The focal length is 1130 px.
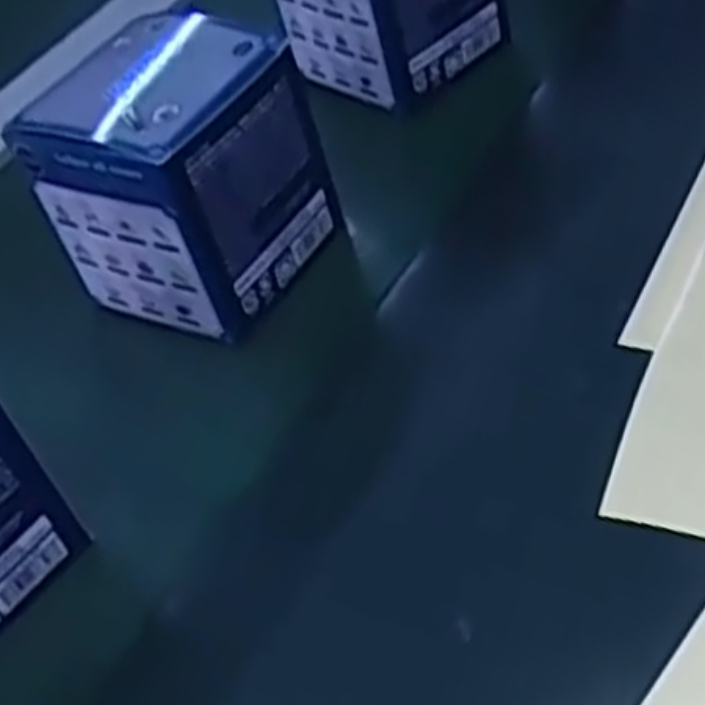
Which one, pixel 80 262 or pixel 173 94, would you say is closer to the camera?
pixel 173 94

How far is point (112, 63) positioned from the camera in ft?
1.439

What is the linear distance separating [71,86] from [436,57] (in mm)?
184

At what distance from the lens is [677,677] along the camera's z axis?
300 mm

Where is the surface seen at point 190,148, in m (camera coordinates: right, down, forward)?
(-0.057, -0.072, 0.402)

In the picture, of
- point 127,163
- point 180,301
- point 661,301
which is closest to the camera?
point 127,163

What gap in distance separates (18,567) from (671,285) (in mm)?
607

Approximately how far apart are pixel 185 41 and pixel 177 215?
0.075 meters

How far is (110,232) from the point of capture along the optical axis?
438 millimetres

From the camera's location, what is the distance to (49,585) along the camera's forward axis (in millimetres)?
389

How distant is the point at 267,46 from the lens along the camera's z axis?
1.391ft

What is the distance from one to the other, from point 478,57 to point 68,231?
228 millimetres

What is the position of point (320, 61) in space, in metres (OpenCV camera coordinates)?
(-0.016, -0.144, 0.559)

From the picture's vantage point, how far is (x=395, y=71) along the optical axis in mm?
527

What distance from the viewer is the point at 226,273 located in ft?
1.423

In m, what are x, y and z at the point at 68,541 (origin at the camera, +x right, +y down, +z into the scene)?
(-0.094, 0.063, 0.389)

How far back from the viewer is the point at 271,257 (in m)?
0.453

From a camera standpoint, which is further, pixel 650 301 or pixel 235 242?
pixel 650 301

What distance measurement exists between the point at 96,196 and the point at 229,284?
58 millimetres

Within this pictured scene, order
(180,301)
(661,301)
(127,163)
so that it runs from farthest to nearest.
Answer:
(661,301) > (180,301) > (127,163)

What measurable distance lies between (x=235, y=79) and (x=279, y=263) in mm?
77

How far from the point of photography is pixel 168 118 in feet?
1.334
